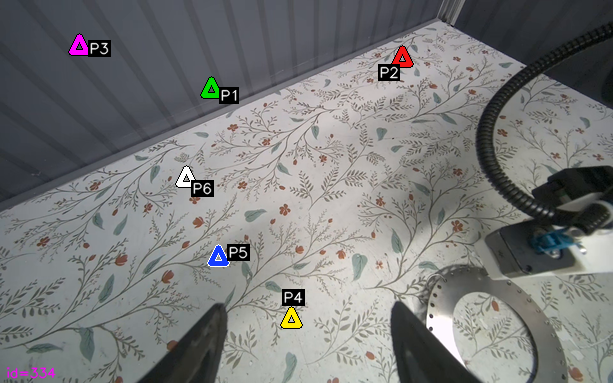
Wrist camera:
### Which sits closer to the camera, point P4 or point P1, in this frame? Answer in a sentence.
Measured from the camera, the closer of point P4 and point P1 is point P4.

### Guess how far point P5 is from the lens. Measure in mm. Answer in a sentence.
Seen from the camera, point P5 lies at a depth of 291 mm.

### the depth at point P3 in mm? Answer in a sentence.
From the viewpoint of this photo, point P3 is 293 mm away.

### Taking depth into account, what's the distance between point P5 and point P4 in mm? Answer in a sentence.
Measured point to point, point P5 and point P4 are 122 mm apart.

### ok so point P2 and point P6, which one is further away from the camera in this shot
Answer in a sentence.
In this photo, of point P2 and point P6, the more distant one is point P2.

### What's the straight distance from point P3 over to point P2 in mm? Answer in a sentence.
As the crow flies, point P3 to point P2 is 580 mm.

